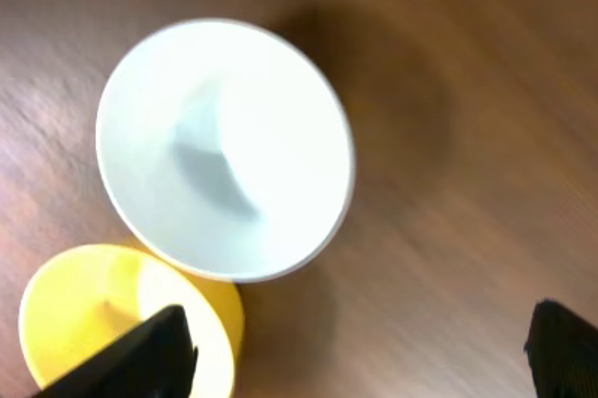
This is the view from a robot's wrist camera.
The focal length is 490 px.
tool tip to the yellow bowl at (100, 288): 25.3 cm
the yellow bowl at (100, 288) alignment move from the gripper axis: left by 15.8 cm, down by 12.5 cm
